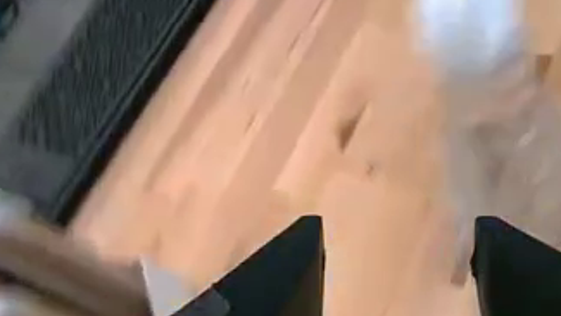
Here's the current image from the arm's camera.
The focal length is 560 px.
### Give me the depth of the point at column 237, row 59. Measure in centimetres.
The camera is separated from the point at column 237, row 59 by 55.7 cm.

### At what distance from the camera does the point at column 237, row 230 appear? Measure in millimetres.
Relative to the camera, the point at column 237, row 230 sits at a depth of 466 mm.

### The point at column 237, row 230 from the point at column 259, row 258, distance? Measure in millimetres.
The real-world distance between the point at column 237, row 230 and the point at column 259, row 258 is approximately 384 mm.

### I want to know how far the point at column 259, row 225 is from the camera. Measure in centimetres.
The point at column 259, row 225 lies at roughly 46.0 cm from the camera.

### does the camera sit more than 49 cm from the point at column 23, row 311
No

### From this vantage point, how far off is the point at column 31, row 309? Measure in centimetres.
The depth of the point at column 31, row 309 is 30.4 cm.

